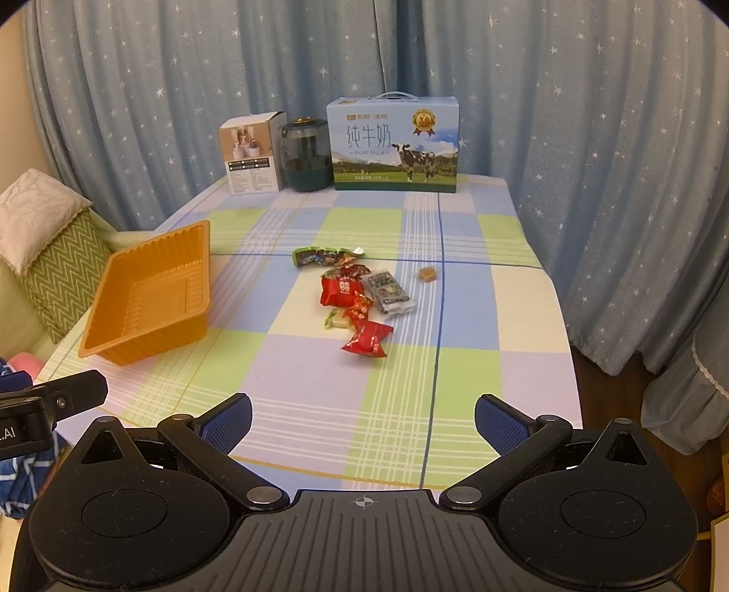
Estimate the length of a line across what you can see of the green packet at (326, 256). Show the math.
True span: about 10.9 cm
Endpoints: (292, 257), (362, 255)
Span in the image = sqrt((362 - 292)^2 + (257 - 255)^2) = 70 px
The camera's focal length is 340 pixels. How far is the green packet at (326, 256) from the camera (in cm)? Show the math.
Distance = focal length * true span / span in the image = 340 * 10.9 / 70 = 52.9 cm
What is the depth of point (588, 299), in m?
1.095
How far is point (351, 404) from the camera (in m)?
0.355
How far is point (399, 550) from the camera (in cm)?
4.4
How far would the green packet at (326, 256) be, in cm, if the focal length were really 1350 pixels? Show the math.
Distance = focal length * true span / span in the image = 1350 * 10.9 / 70 = 210.2 cm
